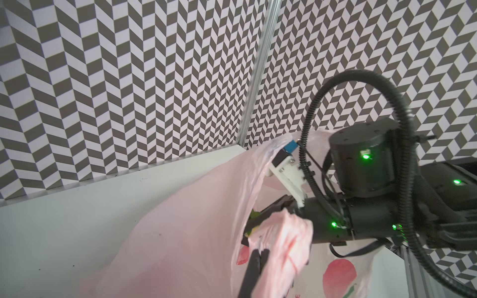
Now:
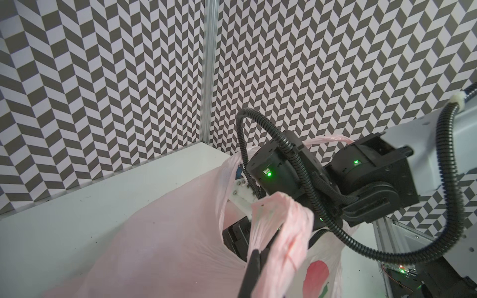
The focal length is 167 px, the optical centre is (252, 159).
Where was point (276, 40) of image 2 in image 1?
[333, 45]
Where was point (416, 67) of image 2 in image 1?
out of view
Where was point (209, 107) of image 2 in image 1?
[252, 105]
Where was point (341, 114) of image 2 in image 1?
hidden
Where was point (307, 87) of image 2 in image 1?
[359, 94]
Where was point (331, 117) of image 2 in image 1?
hidden
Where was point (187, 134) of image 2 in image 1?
[230, 126]
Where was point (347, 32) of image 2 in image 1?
[415, 43]
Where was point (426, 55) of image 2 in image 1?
out of view
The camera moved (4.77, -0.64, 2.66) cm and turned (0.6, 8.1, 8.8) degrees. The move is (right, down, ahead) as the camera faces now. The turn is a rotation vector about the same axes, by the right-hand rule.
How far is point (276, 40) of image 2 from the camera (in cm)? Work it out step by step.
Match in image 1: (333, 45)
Lens distortion: small, but non-square pixels can throw off triangulation
Estimated depth ~ 53.0 cm
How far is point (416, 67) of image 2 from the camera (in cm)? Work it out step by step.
Match in image 1: out of view, so can't triangulate
Estimated depth ~ 43.4 cm
